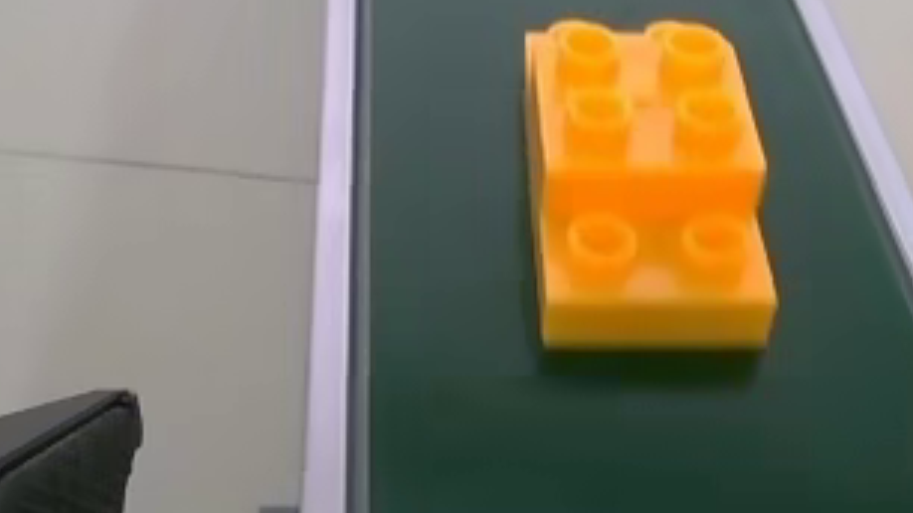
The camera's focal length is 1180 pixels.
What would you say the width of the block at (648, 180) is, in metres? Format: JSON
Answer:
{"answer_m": 0.030}
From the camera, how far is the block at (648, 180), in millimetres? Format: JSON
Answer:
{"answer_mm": 157}
